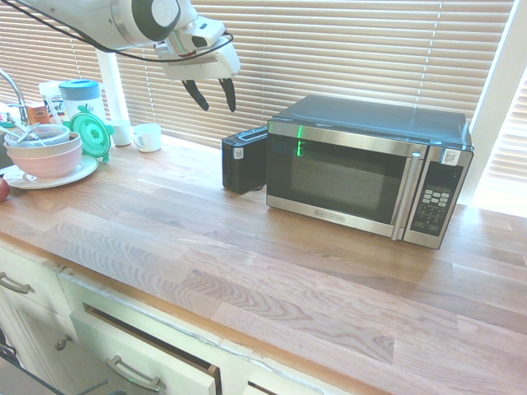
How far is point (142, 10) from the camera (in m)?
0.53
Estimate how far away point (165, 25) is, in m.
0.56
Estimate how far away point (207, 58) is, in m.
0.69
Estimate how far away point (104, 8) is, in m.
0.55
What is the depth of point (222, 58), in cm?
66.5
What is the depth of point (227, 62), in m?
0.67
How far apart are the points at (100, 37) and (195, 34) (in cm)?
17.1
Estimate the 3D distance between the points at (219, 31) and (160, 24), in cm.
12.9
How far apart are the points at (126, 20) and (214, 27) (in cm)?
17.2
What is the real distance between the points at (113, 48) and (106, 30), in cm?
4.8
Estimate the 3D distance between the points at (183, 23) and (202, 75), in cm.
12.0
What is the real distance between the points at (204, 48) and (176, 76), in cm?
14.0
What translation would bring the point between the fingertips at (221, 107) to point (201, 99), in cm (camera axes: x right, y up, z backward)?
-4.8, 1.8, 0.8
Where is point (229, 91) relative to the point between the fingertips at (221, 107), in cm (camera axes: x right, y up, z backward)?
2.8, 1.6, 7.1
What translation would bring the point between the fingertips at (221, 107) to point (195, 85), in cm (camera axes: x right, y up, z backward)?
-5.8, 4.3, 3.2
